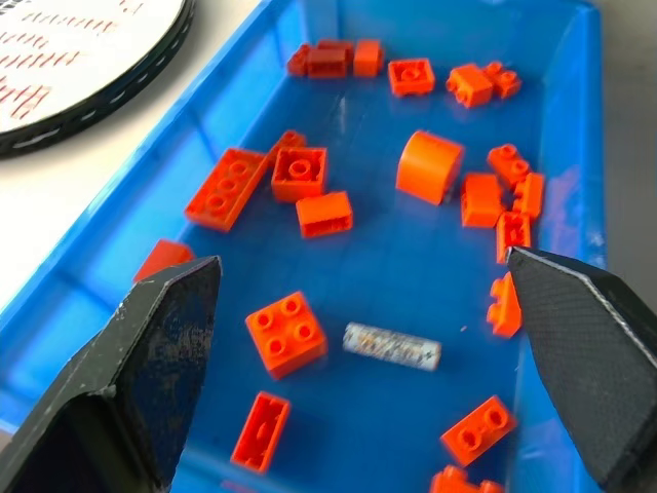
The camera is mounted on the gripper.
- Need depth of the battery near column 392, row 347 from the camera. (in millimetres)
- Approximately 192 mm
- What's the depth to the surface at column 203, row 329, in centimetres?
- Approximately 8.8 cm
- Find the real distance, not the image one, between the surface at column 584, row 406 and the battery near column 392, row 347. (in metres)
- Approximately 0.124 m
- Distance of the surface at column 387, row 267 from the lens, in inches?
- Approximately 9.0 in
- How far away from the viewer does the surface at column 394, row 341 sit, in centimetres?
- Approximately 19.3 cm
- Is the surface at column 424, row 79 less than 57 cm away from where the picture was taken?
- Yes
